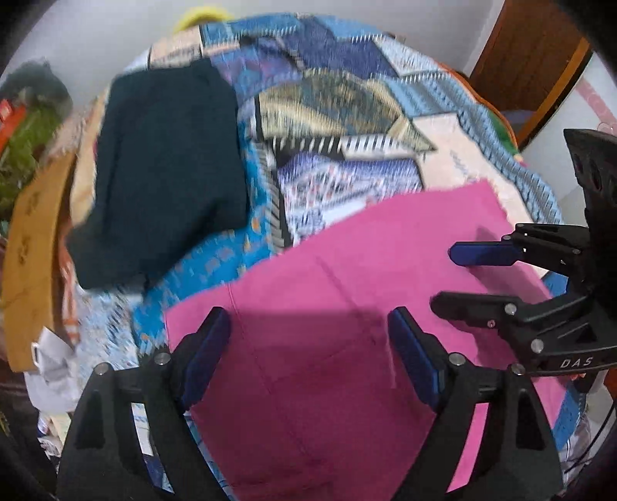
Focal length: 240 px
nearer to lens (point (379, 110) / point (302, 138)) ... point (302, 138)
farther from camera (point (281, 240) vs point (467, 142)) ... point (467, 142)
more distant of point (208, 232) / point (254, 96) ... point (254, 96)
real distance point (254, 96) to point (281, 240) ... 23.3cm
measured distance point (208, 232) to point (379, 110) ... 28.3cm
